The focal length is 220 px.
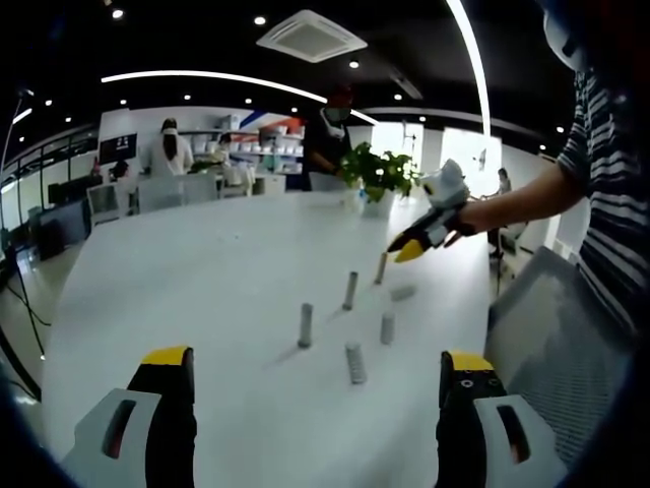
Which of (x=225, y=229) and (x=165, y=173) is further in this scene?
(x=165, y=173)

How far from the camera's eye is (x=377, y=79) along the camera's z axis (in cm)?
318.6

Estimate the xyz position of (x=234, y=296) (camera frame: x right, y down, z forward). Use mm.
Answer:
(-137, 69, 312)

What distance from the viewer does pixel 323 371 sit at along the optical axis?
205 millimetres

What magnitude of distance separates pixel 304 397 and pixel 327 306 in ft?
0.512

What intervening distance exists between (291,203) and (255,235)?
0.496 meters

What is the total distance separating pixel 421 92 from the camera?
316.8 centimetres

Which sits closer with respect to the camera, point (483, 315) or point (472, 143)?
point (483, 315)

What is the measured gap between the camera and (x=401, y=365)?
214 millimetres

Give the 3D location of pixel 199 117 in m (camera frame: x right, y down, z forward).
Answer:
(-2.737, -3.015, 3.540)

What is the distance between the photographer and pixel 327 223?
0.748 meters

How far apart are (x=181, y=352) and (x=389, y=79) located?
189.57 inches

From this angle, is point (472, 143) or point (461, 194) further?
point (472, 143)

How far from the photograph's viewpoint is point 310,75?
3301 millimetres

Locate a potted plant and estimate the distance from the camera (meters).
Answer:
(381, 173), 0.861 meters

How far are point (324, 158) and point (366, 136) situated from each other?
15.086 ft

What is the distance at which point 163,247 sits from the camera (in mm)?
445

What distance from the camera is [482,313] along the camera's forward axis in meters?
0.303
